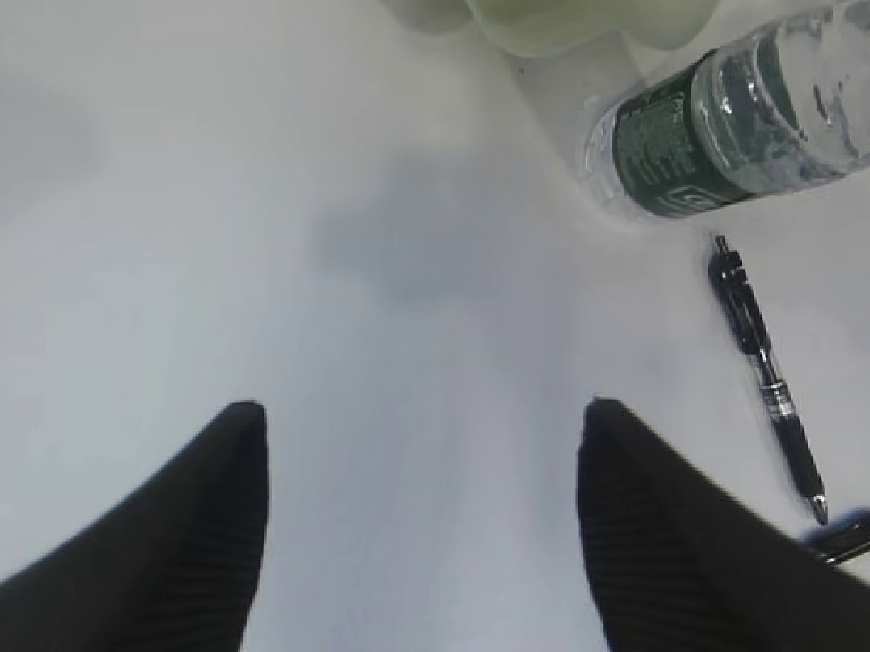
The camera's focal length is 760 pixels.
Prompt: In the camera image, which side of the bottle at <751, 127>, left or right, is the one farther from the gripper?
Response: right

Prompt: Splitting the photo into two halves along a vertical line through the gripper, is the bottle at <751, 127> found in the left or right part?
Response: right

